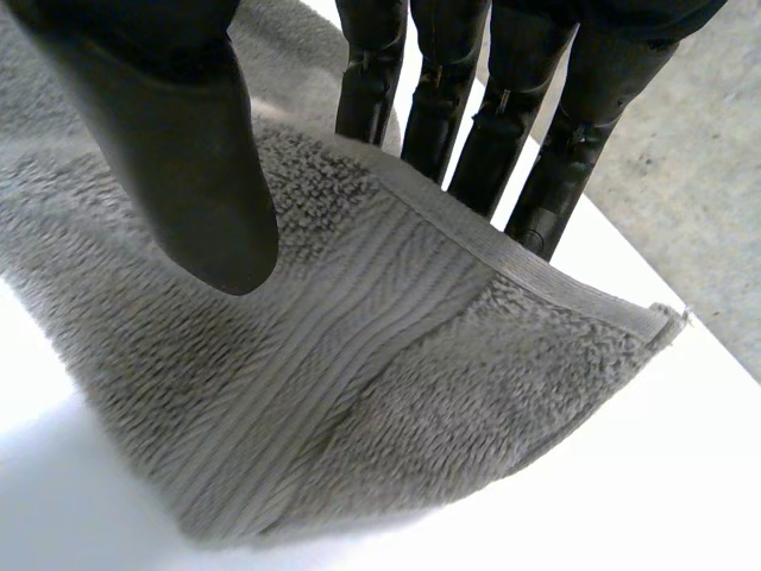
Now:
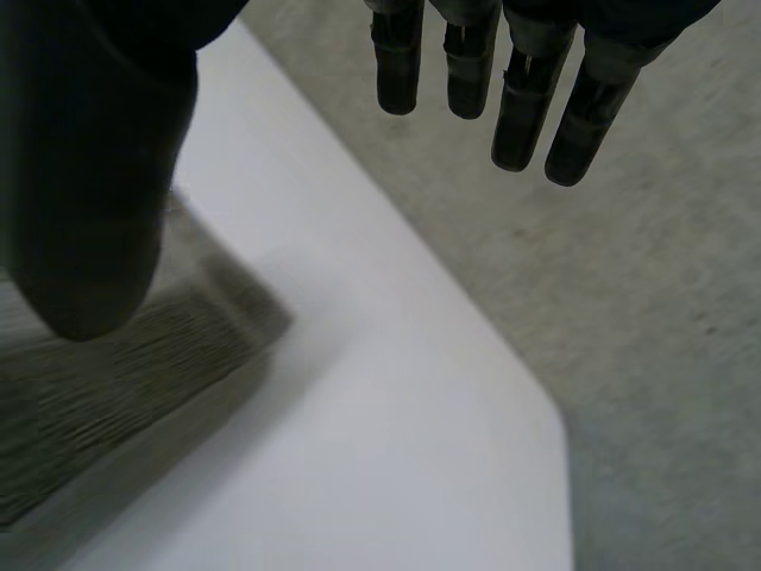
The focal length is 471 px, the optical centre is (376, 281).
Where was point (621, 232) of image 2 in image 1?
out of view
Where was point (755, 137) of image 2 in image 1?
out of view
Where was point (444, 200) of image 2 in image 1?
[699, 242]
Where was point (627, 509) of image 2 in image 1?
out of view
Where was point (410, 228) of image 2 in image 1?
[655, 273]
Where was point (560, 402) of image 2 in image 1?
out of view
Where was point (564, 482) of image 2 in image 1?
out of view
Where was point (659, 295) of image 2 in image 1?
out of view
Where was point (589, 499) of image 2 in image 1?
out of view
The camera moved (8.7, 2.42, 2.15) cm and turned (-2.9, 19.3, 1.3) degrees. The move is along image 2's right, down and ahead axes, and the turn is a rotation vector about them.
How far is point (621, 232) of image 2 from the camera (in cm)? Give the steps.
Match in image 1: out of view, so can't triangulate
Depth by eye ≈ 54.9 cm
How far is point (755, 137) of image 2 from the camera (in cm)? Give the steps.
Match in image 1: out of view, so can't triangulate
Depth by eye ≈ 47.9 cm
